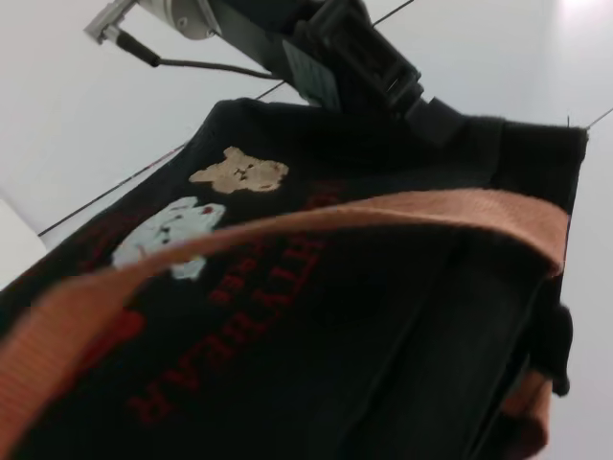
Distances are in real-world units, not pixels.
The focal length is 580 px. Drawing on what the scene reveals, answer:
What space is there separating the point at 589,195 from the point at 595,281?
8.5cm

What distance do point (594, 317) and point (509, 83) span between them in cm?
26.2

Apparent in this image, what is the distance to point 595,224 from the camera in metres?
0.515

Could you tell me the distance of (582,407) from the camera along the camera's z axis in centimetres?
44.4

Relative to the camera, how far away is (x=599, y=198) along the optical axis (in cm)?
52.5

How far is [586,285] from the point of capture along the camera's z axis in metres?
0.490

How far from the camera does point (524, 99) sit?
59.6 centimetres

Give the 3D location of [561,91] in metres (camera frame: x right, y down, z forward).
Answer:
(0.251, -0.141, 0.592)

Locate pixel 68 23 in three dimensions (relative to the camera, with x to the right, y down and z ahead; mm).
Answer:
(-290, -246, 694)

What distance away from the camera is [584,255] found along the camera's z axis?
50.3 centimetres

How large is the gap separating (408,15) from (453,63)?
0.311ft

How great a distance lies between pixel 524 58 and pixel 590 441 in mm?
388

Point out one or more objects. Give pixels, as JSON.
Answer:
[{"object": "bag", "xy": [286, 315]}]

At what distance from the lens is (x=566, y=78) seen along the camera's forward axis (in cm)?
59.9

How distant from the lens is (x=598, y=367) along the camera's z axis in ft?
1.498
